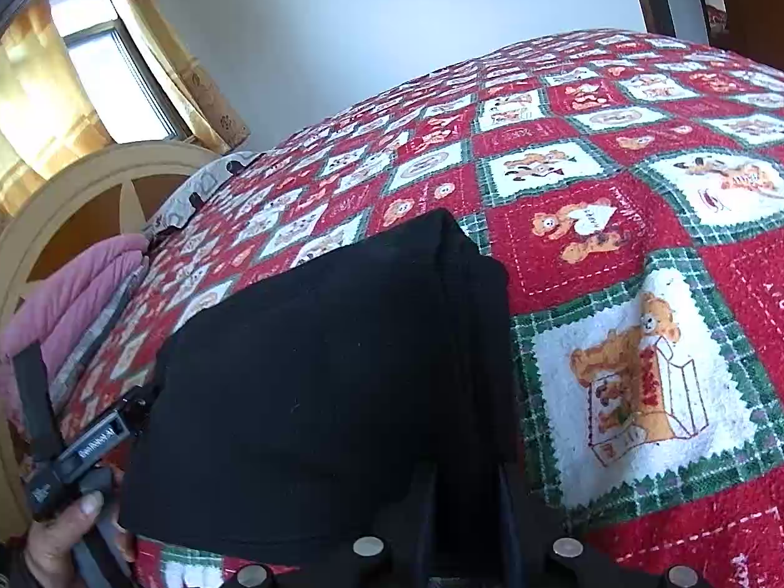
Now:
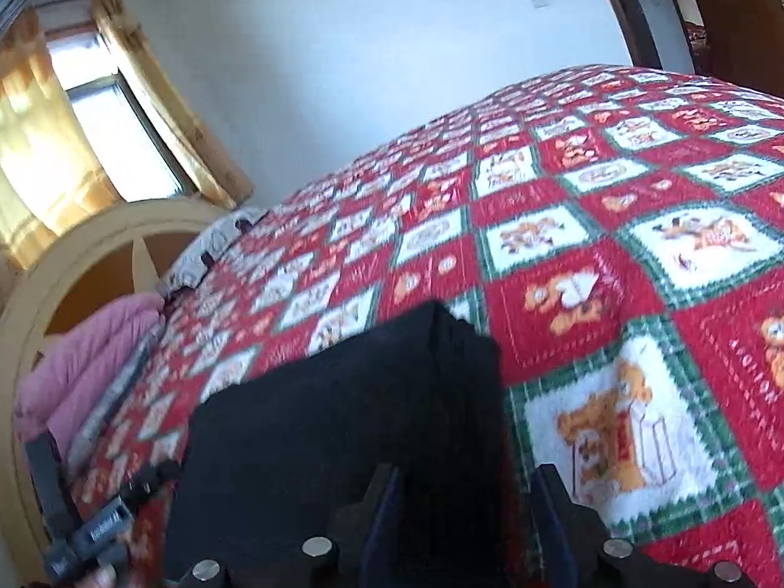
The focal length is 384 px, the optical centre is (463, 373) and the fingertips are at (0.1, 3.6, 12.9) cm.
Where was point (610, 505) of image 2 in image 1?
[633, 457]
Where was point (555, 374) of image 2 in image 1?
[568, 306]
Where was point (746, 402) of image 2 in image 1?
out of view
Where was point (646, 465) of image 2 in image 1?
[675, 413]
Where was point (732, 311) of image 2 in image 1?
[764, 253]
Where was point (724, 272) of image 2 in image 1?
[753, 215]
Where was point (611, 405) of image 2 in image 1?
[633, 342]
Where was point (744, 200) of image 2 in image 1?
[770, 152]
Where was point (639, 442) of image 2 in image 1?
[667, 385]
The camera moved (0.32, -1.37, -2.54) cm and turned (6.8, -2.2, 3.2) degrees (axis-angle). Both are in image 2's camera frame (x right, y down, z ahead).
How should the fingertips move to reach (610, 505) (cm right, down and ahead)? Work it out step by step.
In image 1: (633, 457)
Lens distortion: noticeable, but triangulation still works here
Corrected for the turn = (633, 457) rotated by (-6.8, 2.2, -3.2) degrees = (663, 498)
Shift in x = 663 − 610 = 53 px
Pixels from centre = 663 − 463 = 200 px
Depth = (focal length × move right − pixels from centre × move ahead) ÷ shift = (384 × 0.32 − 200 × (-2.54)) ÷ 53 = (122.88 − (-508)) ÷ 53 = 630.88 ÷ 53 = 11.9 cm
Right of the camera ≈ 5.0 cm
Down from the camera ≈ 4.5 cm
Offset = (right, down, depth) − fingertips = (5.0, 4.5, 11.9) − (0.1, 3.6, 12.9) = (4.9, 0.9, -1.0) cm
Between the fingers? maybe
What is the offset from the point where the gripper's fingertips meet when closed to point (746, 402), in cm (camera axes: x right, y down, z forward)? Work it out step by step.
In image 1: out of view, so can't triangulate
Estimated depth ≈ 11.4 cm
Right of the camera ≈ 10.5 cm
Down from the camera ≈ 1.1 cm
Offset = (right, down, depth) − fingertips = (10.5, 1.1, 11.4) − (0.1, 3.6, 12.9) = (10.4, -2.5, -1.5) cm
Between the fingers? no
